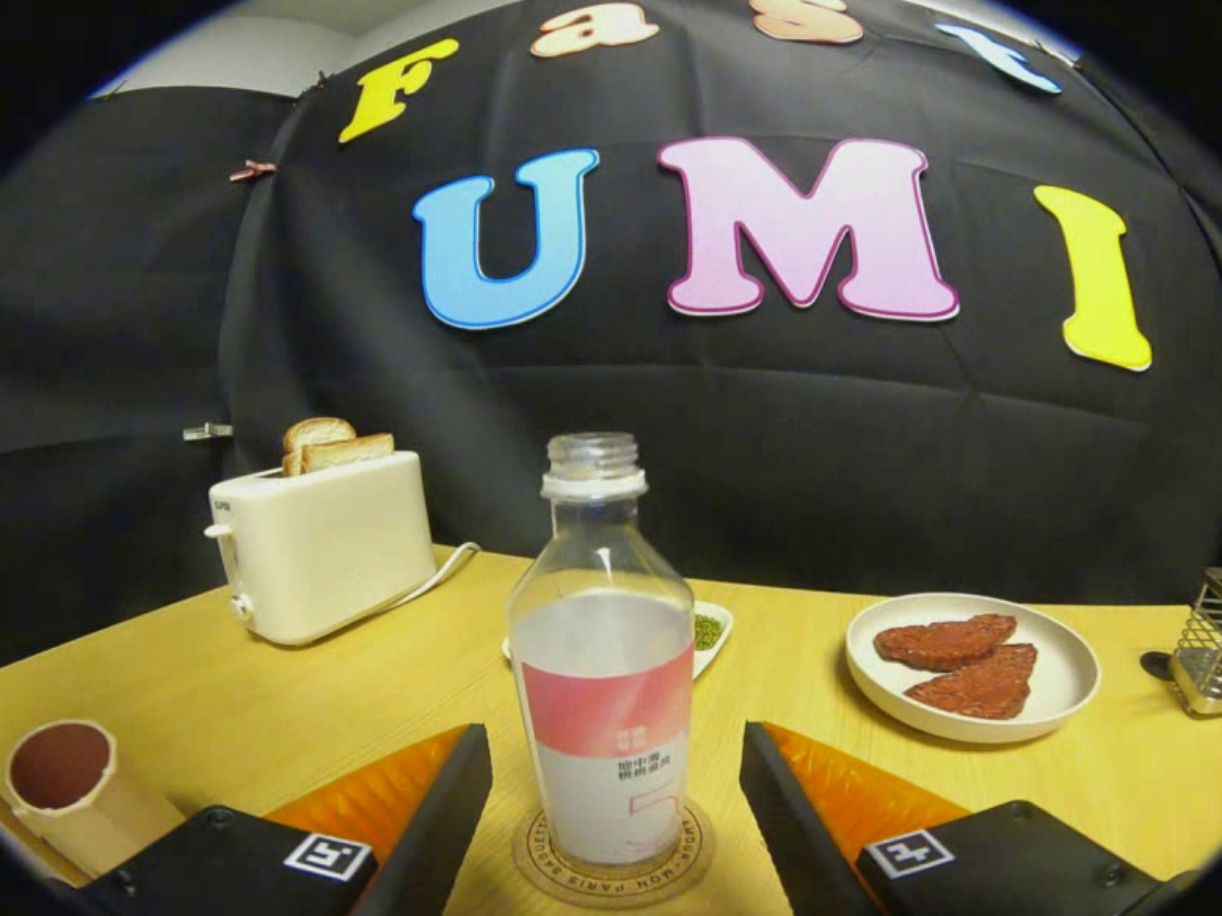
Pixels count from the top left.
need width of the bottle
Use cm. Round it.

approximately 5cm

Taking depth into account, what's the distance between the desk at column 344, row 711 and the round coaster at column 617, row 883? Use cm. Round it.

approximately 25cm

